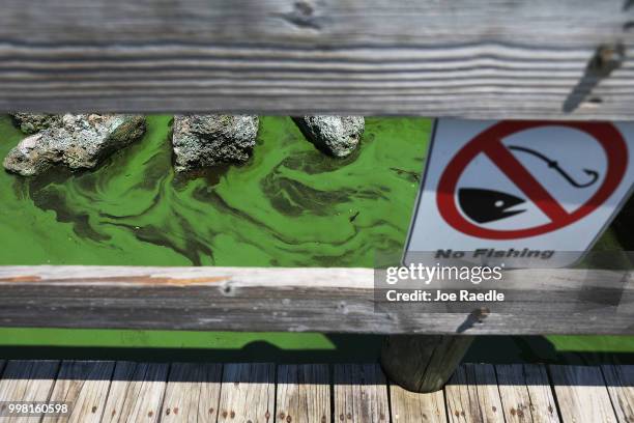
Would you say the red circle with slash located at (527, 178) sits under 300 centimeters away from the camera?
=> yes
The gray rock located at (212, 140) farther than the spot at (10, 38) by?
=> 228 centimeters
ok so the spot at (134, 150) and the spot at (303, 31), which one is further away from the camera in this shot
=> the spot at (134, 150)
What's the range from the camera to the spot at (320, 204)?
=> 319 centimeters
